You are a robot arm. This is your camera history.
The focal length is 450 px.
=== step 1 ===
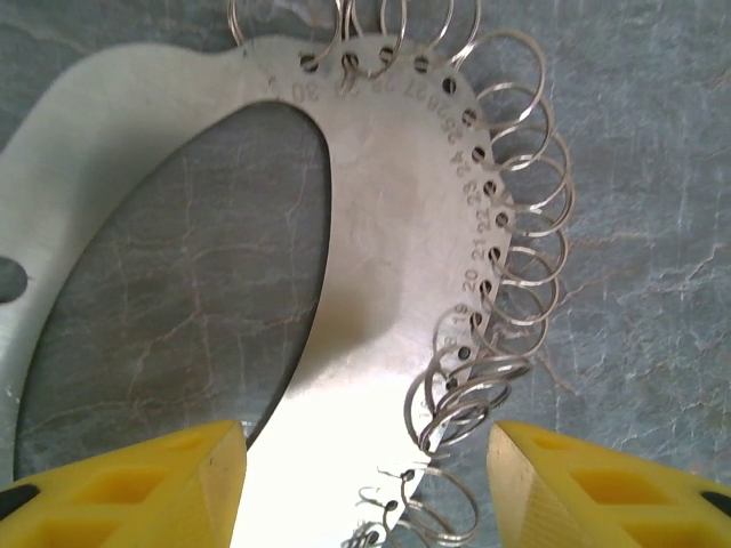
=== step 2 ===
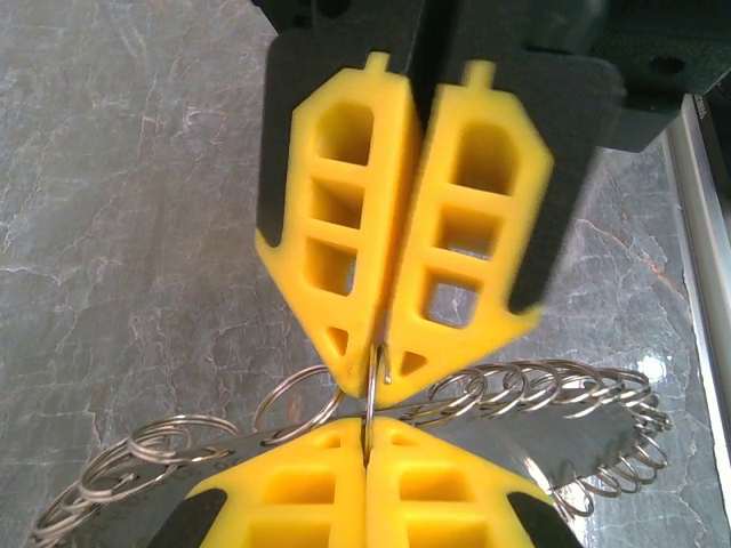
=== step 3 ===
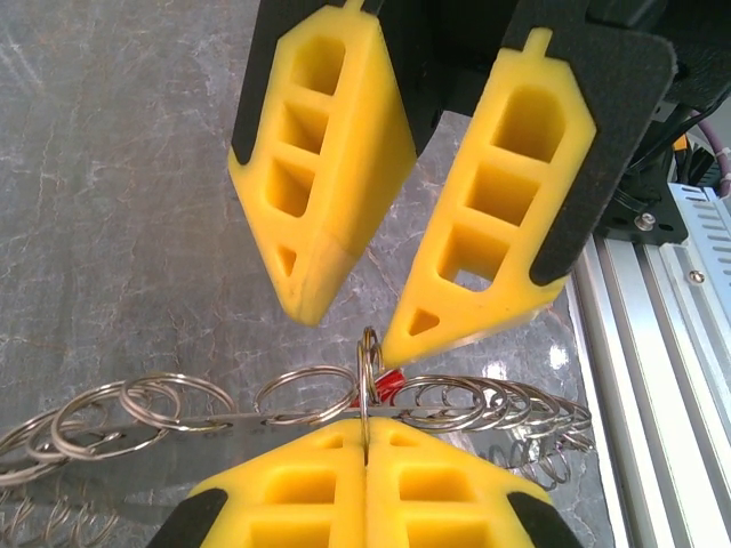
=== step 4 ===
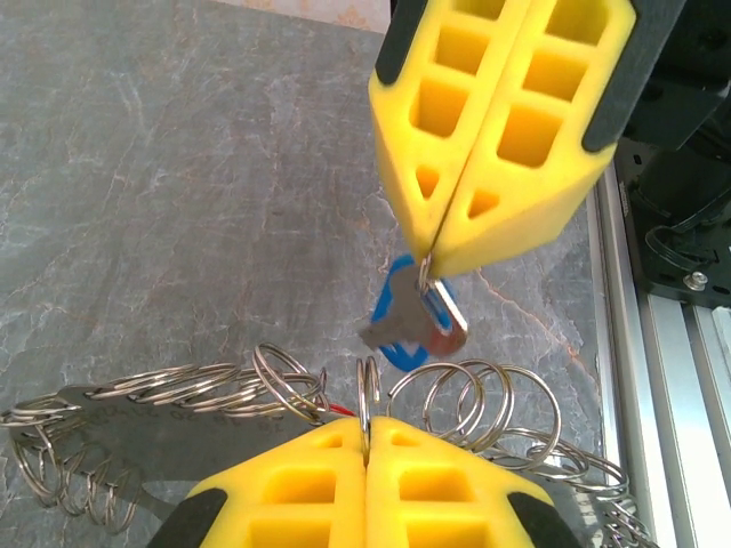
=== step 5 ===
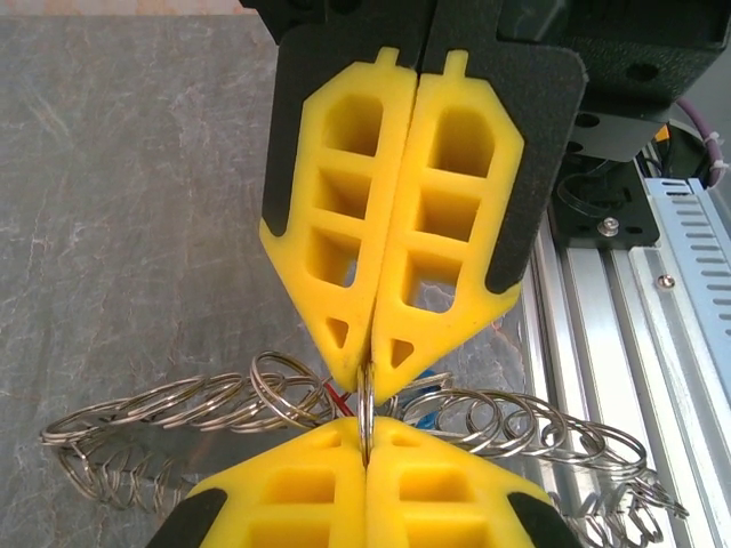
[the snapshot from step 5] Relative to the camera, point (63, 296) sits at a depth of thirty-two centimetres.
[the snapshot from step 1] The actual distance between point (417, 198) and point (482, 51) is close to four centimetres.
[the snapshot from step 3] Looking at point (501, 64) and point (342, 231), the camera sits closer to point (501, 64).
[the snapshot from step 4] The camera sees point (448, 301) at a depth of ten centimetres.
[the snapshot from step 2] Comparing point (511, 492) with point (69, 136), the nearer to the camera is point (511, 492).
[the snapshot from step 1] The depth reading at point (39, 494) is six centimetres.
